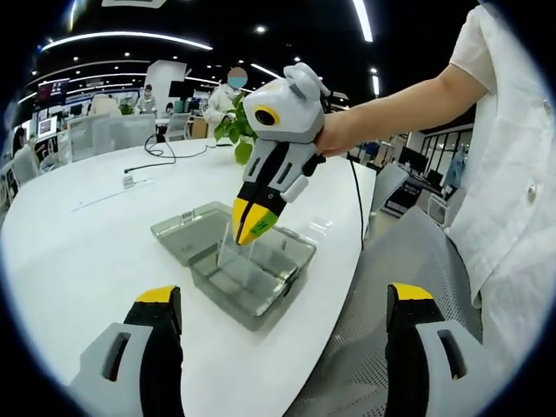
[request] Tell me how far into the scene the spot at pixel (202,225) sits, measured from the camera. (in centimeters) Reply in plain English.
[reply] Roughly 31.3 centimetres from the viewpoint.
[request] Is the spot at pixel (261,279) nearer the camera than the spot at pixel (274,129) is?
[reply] nope
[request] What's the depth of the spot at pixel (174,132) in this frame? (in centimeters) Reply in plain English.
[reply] The depth is 238.3 centimetres.
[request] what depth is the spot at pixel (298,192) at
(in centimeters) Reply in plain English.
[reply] I'd estimate 19.2 centimetres.
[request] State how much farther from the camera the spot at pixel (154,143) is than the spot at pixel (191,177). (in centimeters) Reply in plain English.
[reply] My estimate is 32.4 centimetres.
